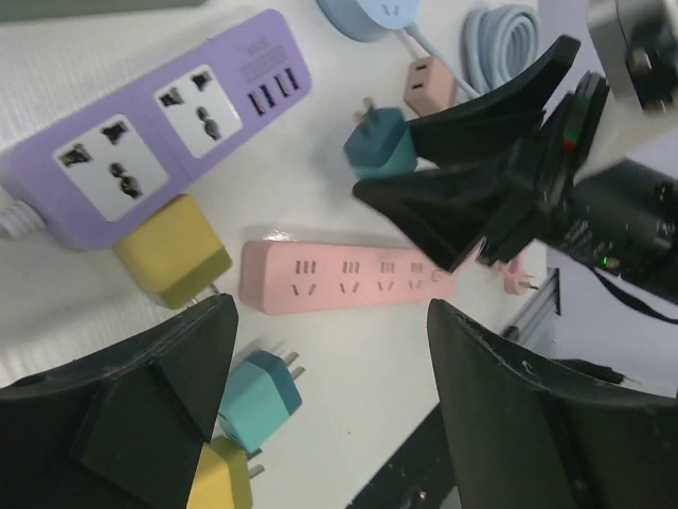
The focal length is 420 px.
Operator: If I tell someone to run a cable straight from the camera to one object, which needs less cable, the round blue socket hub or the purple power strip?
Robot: the purple power strip
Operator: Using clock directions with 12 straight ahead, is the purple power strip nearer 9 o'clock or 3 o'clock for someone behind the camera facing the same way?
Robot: 9 o'clock
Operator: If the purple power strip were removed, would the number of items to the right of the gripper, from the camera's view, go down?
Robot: no
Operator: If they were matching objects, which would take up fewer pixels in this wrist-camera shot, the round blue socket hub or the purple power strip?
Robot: the round blue socket hub
